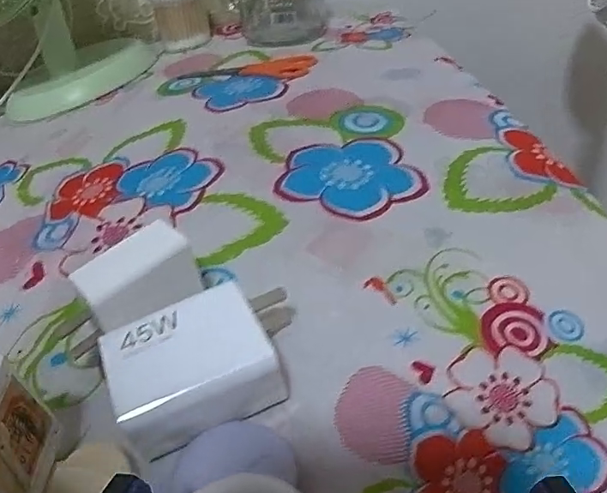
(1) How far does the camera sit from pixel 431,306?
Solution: Maybe 20.5 cm.
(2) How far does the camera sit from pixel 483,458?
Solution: Maybe 15.0 cm.
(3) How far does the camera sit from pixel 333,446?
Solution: Maybe 16.3 cm.
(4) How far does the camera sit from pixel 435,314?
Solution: Maybe 20.2 cm.
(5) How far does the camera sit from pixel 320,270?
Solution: Maybe 23.1 cm.
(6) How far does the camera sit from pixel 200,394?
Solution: Maybe 15.9 cm.
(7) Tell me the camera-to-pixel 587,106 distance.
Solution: Roughly 73.0 cm from the viewpoint.
